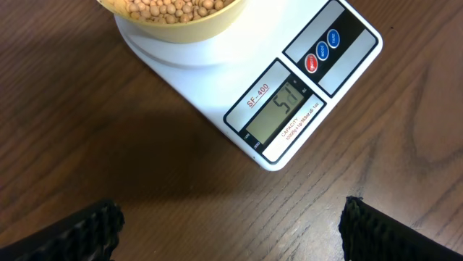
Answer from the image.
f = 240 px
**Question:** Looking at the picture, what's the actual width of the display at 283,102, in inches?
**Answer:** 0.7

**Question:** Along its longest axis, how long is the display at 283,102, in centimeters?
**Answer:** 5.1

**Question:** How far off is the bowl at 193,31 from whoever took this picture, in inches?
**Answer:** 5.9

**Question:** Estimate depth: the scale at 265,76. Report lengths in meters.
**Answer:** 0.187

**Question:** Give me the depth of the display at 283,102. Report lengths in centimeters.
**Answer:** 18.7

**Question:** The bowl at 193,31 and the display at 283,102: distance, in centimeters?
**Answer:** 8.6

